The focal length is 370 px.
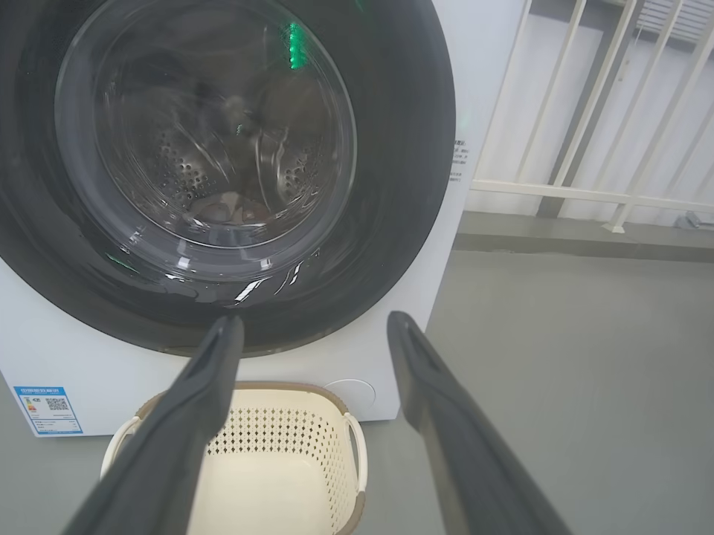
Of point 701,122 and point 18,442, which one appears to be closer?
point 18,442

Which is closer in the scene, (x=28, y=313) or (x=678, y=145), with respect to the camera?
(x=28, y=313)

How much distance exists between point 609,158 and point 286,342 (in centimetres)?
152.6

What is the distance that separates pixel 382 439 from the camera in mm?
620

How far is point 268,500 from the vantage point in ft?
1.681

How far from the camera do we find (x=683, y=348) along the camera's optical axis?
3.204ft

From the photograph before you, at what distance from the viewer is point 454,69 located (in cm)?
35.3

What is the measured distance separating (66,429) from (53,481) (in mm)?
69

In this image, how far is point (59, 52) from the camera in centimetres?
26.8

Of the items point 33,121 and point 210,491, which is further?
point 210,491

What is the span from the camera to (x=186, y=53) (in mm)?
324

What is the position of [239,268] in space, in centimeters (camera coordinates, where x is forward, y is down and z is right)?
(44.1, 0.2, -14.5)

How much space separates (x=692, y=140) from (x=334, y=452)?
1.788 m

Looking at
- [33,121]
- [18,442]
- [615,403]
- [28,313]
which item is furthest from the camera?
[615,403]

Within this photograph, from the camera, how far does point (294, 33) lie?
1.003 ft

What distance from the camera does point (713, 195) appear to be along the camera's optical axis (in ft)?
5.288

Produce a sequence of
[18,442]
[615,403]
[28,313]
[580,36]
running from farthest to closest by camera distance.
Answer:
[580,36]
[615,403]
[18,442]
[28,313]

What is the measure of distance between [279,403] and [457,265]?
2.693 ft

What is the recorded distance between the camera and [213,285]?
0.419 m

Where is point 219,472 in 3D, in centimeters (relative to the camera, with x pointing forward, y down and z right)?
(53.1, 30.7, -20.5)

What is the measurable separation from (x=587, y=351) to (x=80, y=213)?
1.027 metres

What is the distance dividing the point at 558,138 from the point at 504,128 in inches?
9.02

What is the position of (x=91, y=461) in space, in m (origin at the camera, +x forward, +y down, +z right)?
(0.508, 0.291, -0.395)
